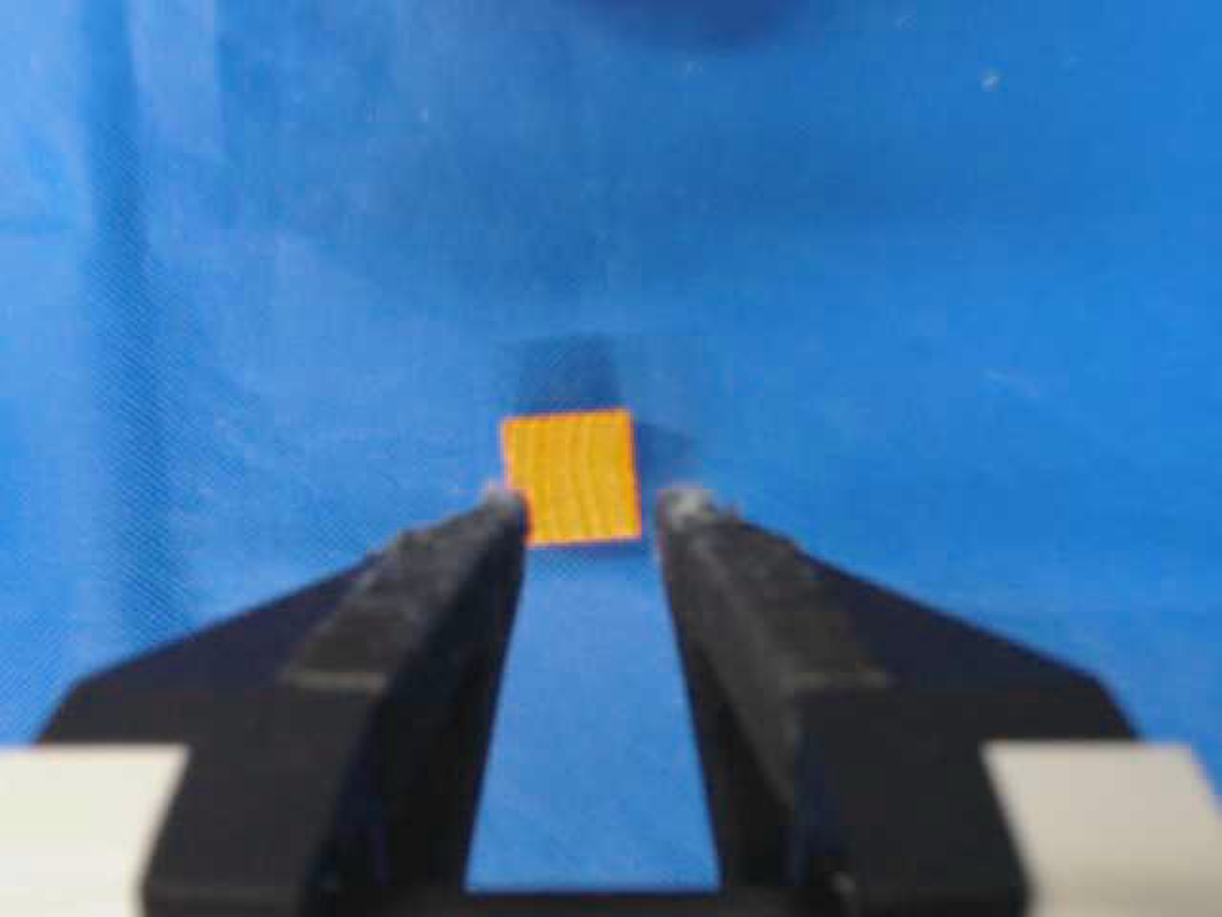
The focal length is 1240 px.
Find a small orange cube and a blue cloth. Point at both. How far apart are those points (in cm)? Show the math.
Small orange cube: pixel (569, 463), depth ≈ 23.8 cm
Blue cloth: pixel (881, 253), depth ≈ 26.4 cm
Difference in the image plane ≈ 7.9 cm
Depth difference = 26.4 - 23.8 = 2.6 cm
Total distance = sqrt(difference in the image plane^2 + depth difference^2) = sqrt(7.9^2 + 2.6^2) = 8.3 cm
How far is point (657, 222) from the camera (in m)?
0.264
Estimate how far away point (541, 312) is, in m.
0.264
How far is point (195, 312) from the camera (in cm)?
26.3
